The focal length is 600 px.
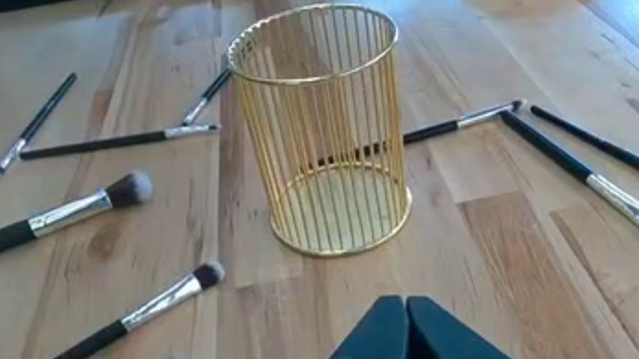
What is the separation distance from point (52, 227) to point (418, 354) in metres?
0.327

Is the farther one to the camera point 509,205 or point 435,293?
point 509,205

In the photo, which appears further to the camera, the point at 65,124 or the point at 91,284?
the point at 65,124

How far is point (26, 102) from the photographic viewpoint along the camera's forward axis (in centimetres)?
51.7

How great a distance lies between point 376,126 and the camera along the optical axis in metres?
0.275

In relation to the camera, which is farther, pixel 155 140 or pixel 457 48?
pixel 457 48

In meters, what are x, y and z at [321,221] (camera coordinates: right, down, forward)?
(0.002, 0.022, 0.304)

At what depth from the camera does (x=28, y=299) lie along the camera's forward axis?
32.1 centimetres

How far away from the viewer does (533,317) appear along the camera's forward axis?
26.0 centimetres

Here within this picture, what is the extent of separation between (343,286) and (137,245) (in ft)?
0.414

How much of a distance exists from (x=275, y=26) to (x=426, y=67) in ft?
0.604

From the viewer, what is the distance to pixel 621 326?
0.249 metres

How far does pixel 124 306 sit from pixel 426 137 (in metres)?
0.207

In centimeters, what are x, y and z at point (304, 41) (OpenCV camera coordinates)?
(-0.7, -7.1, 31.8)

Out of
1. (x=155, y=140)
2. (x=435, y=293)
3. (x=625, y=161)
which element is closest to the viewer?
(x=435, y=293)

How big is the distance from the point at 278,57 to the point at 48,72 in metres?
0.334

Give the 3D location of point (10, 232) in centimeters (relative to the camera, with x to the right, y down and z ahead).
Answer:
(-18.0, 3.2, 35.7)

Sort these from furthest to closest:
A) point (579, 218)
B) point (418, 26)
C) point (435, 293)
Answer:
point (418, 26), point (579, 218), point (435, 293)

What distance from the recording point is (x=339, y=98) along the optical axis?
26.1 cm

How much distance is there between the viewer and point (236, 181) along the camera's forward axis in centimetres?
38.0

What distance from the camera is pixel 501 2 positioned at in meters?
0.546

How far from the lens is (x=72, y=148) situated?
0.441 meters
